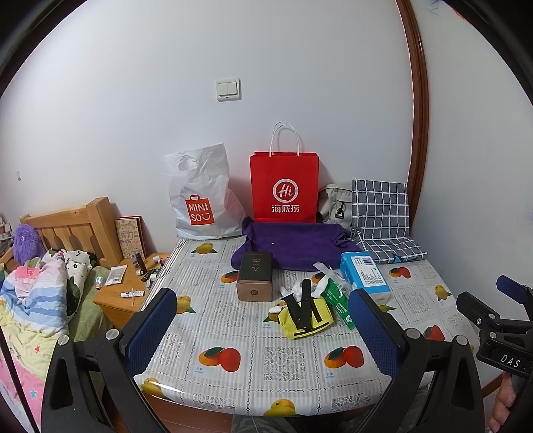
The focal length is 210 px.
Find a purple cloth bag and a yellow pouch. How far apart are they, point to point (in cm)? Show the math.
Purple cloth bag: pixel (293, 245), depth ≈ 67.2 cm
Yellow pouch: pixel (324, 312), depth ≈ 39.0 cm
Offset in the image plane ≈ 12.5 cm
Depth offset = 67.2 − 39.0 = 28.2 cm
Straight-line distance = √(offset in the image plane² + depth offset²) = √(12.5² + 28.2²) = 30.8 cm
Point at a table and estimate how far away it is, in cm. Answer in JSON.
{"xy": [266, 370], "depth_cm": 32.0}
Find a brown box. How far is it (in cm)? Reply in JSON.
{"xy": [255, 281], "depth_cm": 44.9}
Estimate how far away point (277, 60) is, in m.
0.555
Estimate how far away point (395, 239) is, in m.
0.654
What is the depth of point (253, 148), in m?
0.728
